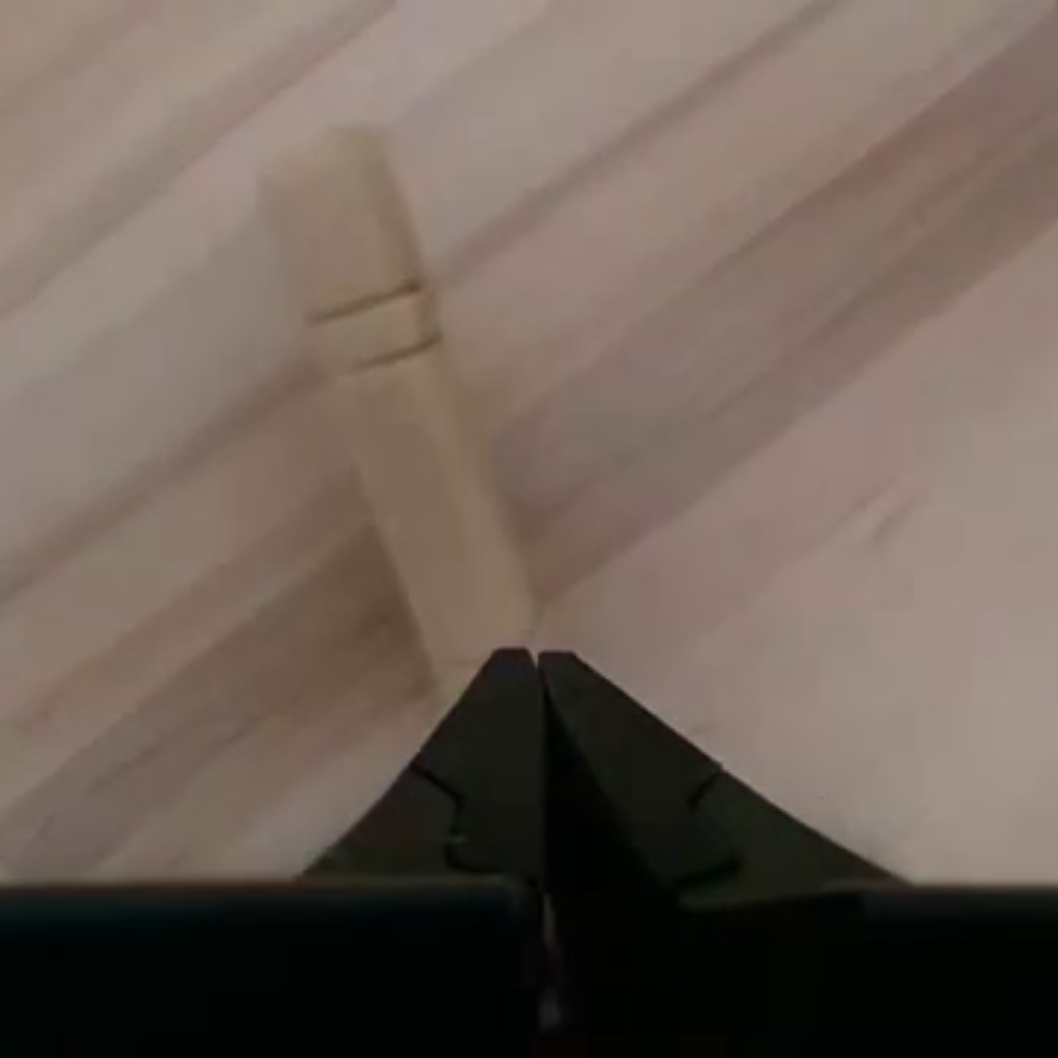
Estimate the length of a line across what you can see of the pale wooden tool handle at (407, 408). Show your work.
Actual span ≈ 1.5 cm
Endpoints: (347, 430), (455, 392)
Span in the image = √((455 − 347)² + (430 − 392)²) = 114 px
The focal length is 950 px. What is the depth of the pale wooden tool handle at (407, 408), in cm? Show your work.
Depth = focal length × actual span ÷ span in the image = 950 × 1.5 ÷ 114 = 12.5 cm
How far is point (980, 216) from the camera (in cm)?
15.5
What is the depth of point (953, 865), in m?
0.17
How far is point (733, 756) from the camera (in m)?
0.16
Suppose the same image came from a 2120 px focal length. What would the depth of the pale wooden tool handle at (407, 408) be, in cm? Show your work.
Depth = focal length × actual span ÷ span in the image = 2120 × 1.5 ÷ 114 = 27.9 cm
